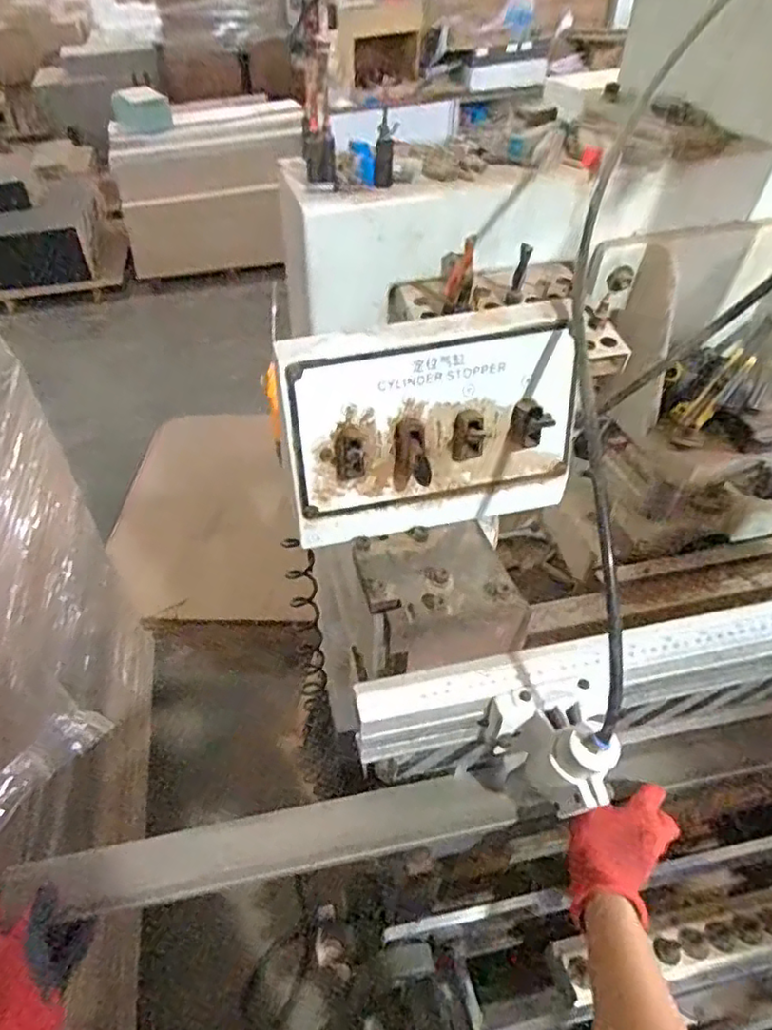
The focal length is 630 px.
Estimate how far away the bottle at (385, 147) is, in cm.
65.1
